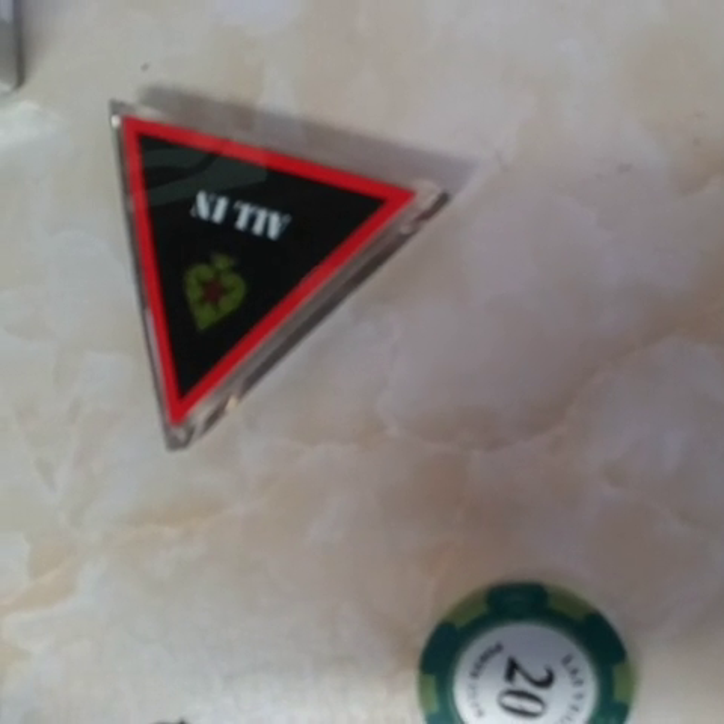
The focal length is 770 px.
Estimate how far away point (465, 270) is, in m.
0.140
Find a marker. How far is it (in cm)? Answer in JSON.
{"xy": [245, 248], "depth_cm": 13.3}
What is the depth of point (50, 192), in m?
0.148
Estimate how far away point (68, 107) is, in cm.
14.8
